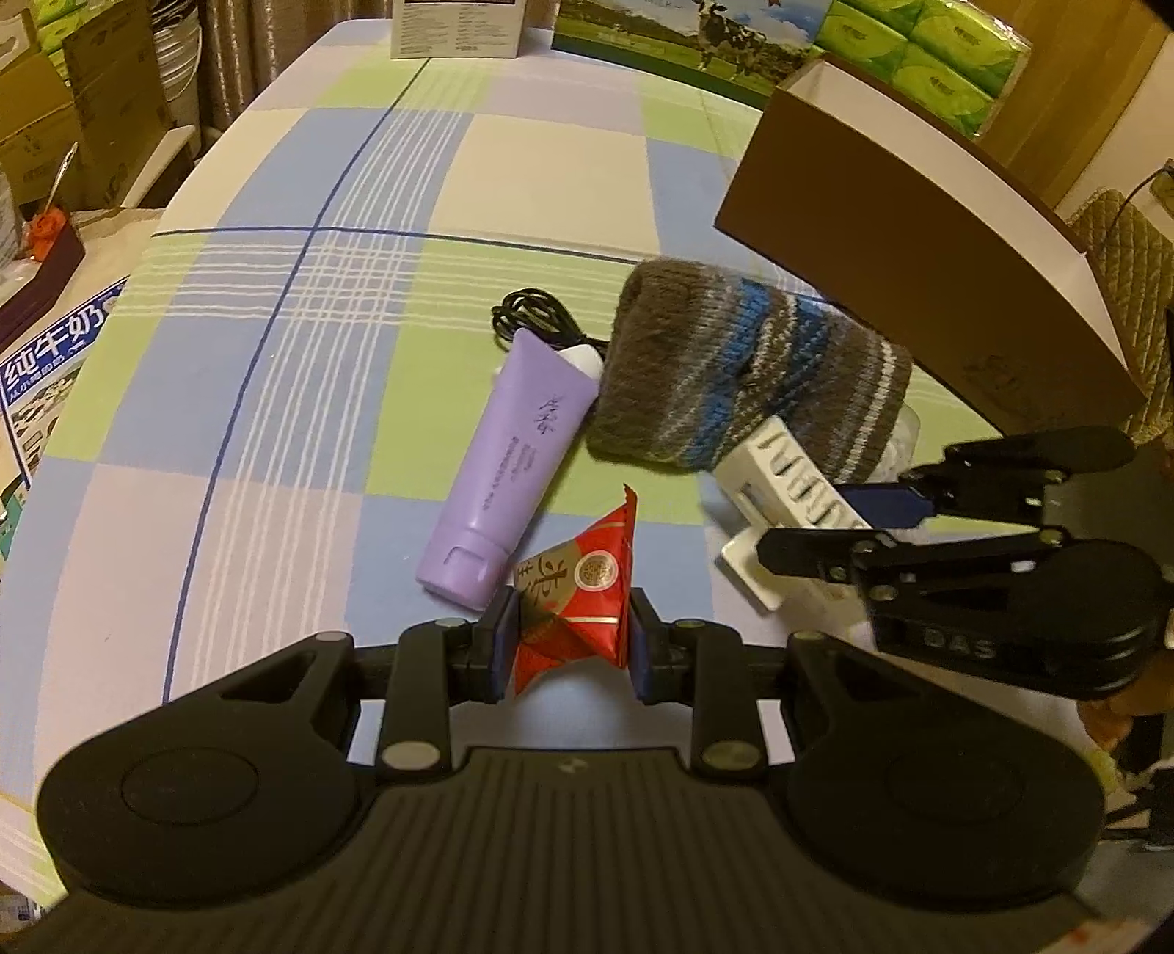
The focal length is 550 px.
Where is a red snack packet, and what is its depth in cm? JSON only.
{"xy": [579, 595], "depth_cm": 13.9}
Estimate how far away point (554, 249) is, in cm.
31.3
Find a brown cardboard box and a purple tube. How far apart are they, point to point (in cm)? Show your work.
Brown cardboard box: pixel (916, 243), depth: about 27.4 cm
Purple tube: pixel (507, 458), depth: about 20.3 cm
Gap across the image: about 27.7 cm
Depth gap = 27.4 - 20.3 = 7.1 cm
Total distance = sqrt(gap across the image^2 + depth gap^2) = sqrt(27.7^2 + 7.1^2) = 28.6 cm
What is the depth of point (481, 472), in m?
0.20
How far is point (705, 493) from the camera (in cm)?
24.9
